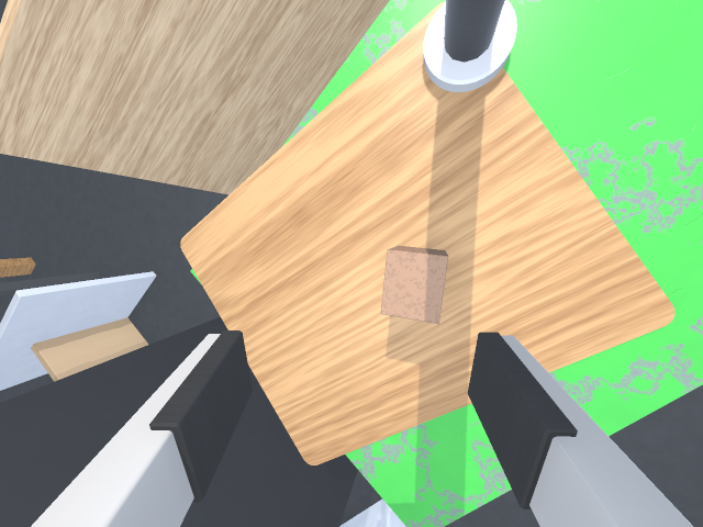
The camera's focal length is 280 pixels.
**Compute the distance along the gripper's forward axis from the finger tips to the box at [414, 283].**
16.6 cm

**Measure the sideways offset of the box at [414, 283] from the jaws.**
5.3 cm right

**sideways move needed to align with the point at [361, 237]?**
0.4 cm right

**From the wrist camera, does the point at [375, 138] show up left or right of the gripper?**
Right

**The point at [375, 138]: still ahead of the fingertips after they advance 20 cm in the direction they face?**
Yes

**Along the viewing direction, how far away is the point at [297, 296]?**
39.6 cm

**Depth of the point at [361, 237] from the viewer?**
35.9 cm

